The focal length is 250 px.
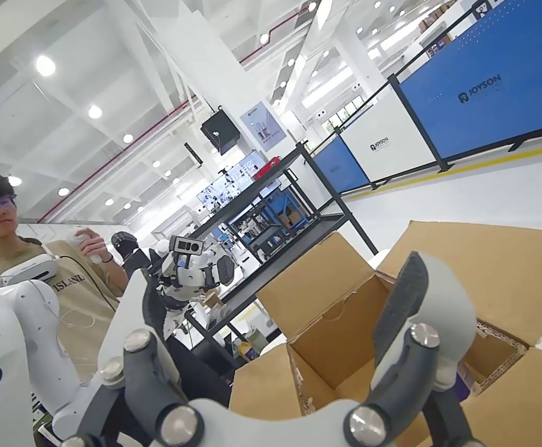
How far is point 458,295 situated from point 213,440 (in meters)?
0.08

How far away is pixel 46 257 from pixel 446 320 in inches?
40.04

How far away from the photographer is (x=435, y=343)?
0.07 m

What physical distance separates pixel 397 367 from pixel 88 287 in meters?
1.01

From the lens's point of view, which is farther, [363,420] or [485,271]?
[485,271]

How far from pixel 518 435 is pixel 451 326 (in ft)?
0.55

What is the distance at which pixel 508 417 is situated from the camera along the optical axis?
0.15 metres

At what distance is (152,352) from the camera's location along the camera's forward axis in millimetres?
76

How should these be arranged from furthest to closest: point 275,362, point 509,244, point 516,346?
point 275,362 → point 509,244 → point 516,346

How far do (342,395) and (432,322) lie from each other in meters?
0.51

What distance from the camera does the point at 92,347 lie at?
0.70 m

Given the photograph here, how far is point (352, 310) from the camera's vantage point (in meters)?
0.48

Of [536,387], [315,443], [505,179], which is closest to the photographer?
[315,443]

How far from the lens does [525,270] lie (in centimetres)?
23.6

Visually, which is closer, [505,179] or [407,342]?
[407,342]

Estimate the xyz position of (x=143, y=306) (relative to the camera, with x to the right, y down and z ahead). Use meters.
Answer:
(-0.048, 0.031, 0.095)

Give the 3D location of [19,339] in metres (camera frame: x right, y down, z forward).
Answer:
(-0.374, 0.171, 0.364)

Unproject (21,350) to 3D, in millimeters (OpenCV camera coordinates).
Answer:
(-367, 184, 357)

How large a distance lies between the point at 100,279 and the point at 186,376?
464 millimetres

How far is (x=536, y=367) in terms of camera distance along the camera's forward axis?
0.17m

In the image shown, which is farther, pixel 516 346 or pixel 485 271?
pixel 485 271

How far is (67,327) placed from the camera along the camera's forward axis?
694 millimetres

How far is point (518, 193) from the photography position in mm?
1514
